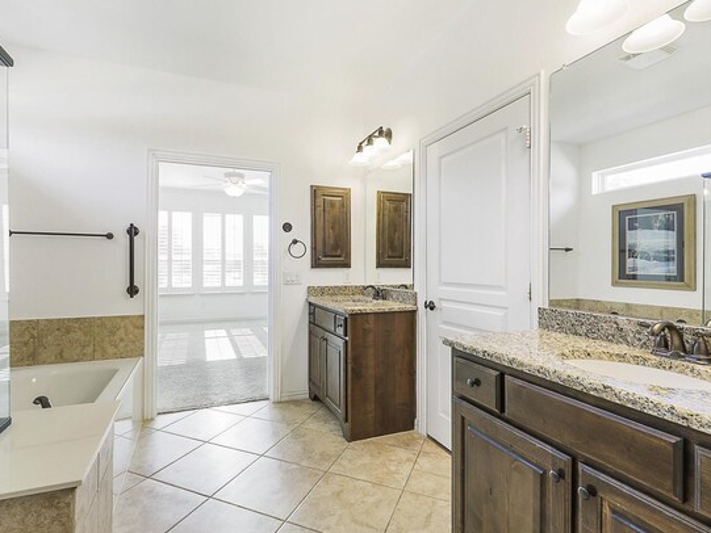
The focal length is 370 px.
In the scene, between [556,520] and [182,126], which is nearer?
[556,520]

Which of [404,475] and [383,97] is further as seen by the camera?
[383,97]

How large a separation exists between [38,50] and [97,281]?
5.58ft

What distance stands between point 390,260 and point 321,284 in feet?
2.25

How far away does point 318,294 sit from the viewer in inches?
133

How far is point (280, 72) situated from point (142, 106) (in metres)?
1.12

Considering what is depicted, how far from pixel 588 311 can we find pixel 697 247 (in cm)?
43

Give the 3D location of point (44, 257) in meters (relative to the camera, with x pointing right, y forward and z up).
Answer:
(-2.27, 2.61, 0.06)

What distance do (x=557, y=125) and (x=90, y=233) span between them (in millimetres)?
3112

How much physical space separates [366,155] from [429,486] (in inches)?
97.1

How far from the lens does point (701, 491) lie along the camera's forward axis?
2.51 ft

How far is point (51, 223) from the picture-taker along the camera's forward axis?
103 inches

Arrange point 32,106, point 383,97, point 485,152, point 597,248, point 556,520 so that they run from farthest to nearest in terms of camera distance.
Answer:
point 383,97, point 32,106, point 485,152, point 597,248, point 556,520

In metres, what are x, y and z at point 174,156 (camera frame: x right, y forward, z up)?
(-1.48, 2.94, 0.89)

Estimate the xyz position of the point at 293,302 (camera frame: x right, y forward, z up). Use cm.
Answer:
(-56, 332, -33)

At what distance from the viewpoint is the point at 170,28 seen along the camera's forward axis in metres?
2.33

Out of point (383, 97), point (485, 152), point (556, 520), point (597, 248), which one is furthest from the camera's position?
point (383, 97)

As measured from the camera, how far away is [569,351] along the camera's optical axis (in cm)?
134

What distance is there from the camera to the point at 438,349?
2.54m

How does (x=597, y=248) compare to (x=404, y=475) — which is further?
(x=404, y=475)

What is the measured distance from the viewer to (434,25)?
2.38 m

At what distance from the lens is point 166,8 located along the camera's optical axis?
2150mm

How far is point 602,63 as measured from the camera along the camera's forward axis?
154cm
